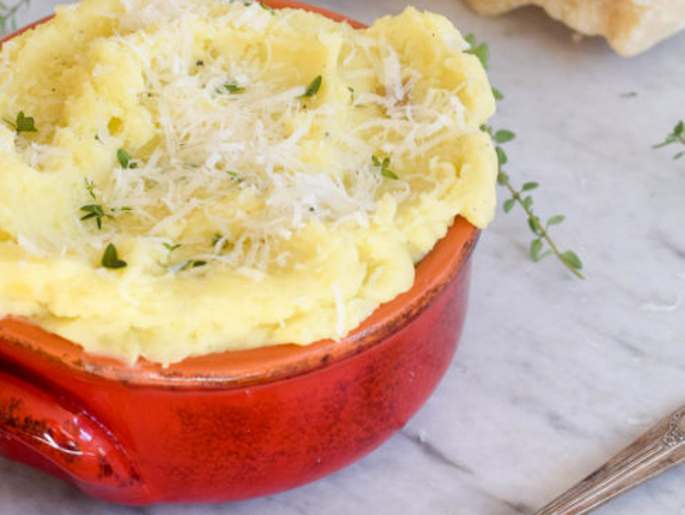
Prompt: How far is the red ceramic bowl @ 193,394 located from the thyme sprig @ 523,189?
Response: 5.9 inches

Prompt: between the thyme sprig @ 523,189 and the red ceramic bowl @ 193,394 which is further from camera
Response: The thyme sprig

